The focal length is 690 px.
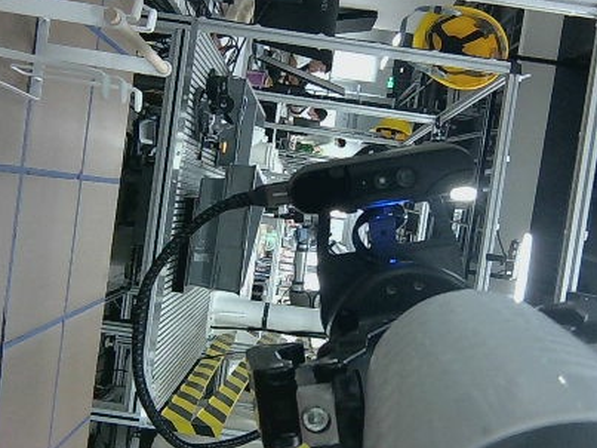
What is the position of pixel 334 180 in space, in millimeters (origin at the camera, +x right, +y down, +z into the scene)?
(16, -19, 304)

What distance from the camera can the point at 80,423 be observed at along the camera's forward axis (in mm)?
1331

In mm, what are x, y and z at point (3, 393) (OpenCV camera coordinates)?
(-407, 234, 944)

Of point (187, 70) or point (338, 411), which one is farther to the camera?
point (187, 70)

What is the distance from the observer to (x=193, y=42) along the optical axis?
1.924m

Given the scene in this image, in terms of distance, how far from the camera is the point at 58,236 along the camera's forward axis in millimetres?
1075

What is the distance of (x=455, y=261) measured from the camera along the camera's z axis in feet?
0.982

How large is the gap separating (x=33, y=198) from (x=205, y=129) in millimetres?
1246

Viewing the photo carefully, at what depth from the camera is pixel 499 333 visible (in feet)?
0.498

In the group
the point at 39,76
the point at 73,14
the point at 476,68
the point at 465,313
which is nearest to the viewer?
the point at 465,313

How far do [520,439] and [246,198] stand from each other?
0.204 m

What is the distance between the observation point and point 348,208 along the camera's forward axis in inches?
11.97

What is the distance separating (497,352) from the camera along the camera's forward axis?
0.141 meters

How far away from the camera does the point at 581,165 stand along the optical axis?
4.393ft

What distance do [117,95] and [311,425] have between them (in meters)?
1.176

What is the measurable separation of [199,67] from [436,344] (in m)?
1.945

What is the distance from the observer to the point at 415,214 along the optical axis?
12.06 inches

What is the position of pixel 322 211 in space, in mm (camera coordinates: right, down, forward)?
(11, -6, 307)

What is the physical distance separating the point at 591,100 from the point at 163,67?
851 millimetres

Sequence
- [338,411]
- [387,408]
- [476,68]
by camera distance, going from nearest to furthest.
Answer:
1. [387,408]
2. [338,411]
3. [476,68]

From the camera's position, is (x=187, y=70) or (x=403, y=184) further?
(x=187, y=70)

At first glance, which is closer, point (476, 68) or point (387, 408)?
point (387, 408)

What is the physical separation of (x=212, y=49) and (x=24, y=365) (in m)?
1.394
